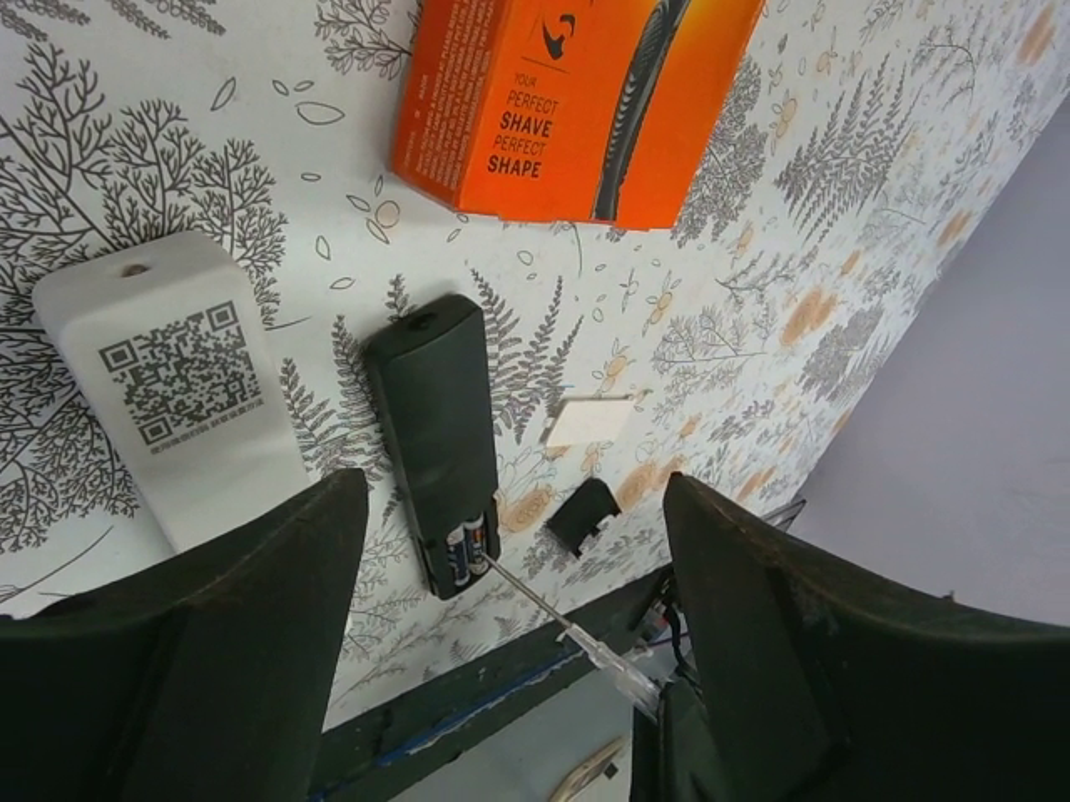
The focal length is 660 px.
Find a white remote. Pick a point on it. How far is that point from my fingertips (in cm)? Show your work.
Where the fingertips would meet: at (515, 486), depth ≈ 14.9 cm
White remote: at (154, 326), depth ≈ 12.1 cm
Ahead = object depth − fingertip depth = 12.1 − 14.9 = -2.8 cm
Right of the fingertips ≈ -6.7 cm
Down from the fingertips ≈ -3.3 cm
Straight-line distance = √(ahead² + right² + down²) = √((-2.8)² + (-6.7)² + (-3.3)²) = 8.0 cm
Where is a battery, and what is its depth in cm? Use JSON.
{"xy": [455, 542], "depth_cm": 26.5}
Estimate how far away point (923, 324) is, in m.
0.756
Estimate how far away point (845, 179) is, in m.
0.365
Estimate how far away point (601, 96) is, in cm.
16.7
